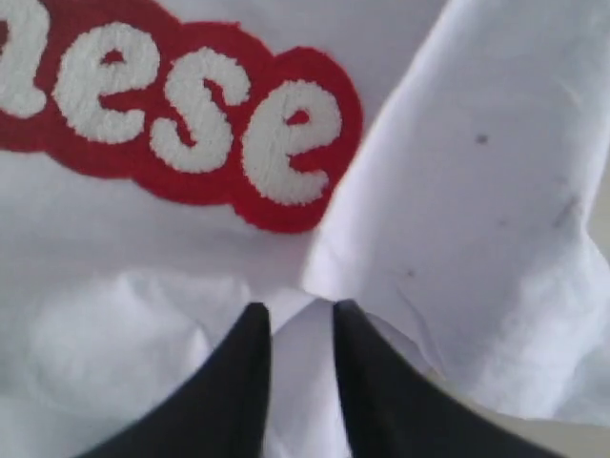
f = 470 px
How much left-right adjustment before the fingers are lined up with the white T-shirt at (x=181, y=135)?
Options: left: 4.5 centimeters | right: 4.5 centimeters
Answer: left: 4.5 centimeters
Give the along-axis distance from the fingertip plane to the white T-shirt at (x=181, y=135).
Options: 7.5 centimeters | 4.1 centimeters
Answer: 7.5 centimeters
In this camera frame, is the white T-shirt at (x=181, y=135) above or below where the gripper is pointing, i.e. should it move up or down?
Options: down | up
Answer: up
